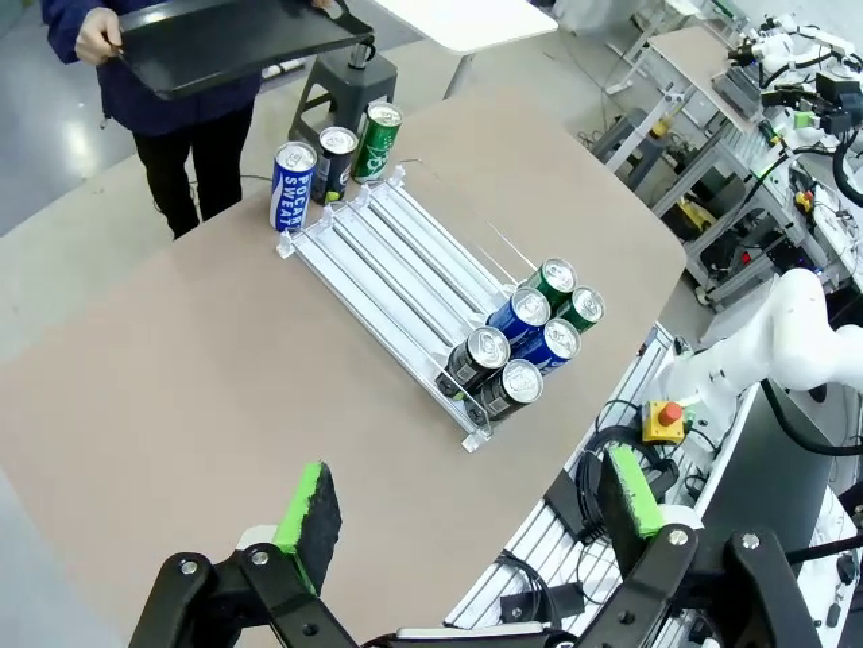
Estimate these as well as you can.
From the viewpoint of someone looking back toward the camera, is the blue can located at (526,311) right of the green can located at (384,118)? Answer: No
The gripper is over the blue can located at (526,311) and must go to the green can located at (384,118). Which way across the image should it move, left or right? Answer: Left
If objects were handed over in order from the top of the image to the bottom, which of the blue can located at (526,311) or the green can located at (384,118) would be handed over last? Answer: The blue can
